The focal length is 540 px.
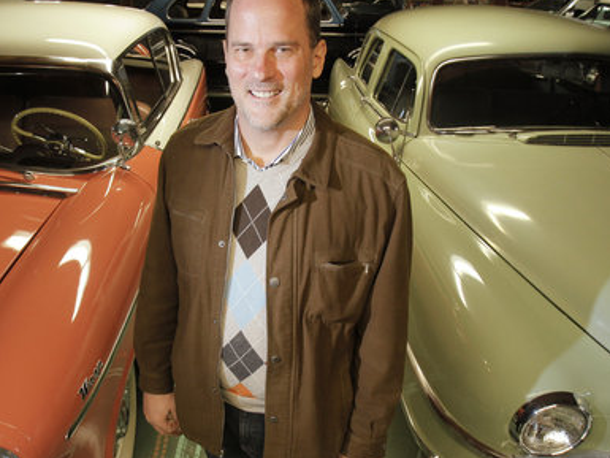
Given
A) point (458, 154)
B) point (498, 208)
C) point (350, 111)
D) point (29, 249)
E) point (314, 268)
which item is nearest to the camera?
point (314, 268)

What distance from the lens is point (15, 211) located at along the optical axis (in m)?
1.98

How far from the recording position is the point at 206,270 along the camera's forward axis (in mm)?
1268

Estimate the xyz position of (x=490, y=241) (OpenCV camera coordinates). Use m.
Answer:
(0.71, 0.05, 2.13)

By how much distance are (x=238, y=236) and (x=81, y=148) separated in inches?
60.7

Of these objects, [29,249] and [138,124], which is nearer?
[29,249]

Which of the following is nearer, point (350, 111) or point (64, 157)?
point (64, 157)

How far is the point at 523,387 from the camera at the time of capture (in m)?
1.61

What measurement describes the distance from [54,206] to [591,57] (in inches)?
111

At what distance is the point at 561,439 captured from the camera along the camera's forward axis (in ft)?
5.28

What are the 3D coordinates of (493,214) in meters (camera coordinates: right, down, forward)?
(0.76, -0.05, 2.26)

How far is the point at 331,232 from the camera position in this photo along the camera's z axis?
3.95 feet

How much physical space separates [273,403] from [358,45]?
6.55 meters

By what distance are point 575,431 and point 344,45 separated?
6.08 m

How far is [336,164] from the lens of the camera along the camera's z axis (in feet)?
4.04

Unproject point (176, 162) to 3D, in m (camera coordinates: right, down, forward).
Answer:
(-0.31, -0.16, 1.31)

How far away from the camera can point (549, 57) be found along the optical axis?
9.80 feet

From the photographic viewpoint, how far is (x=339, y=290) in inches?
48.5

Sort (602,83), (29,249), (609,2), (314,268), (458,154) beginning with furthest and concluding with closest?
(609,2), (602,83), (458,154), (29,249), (314,268)

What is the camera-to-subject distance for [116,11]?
336cm

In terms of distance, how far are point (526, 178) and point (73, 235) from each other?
1.92m

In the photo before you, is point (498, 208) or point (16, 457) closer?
point (16, 457)

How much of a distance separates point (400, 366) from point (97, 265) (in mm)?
1055
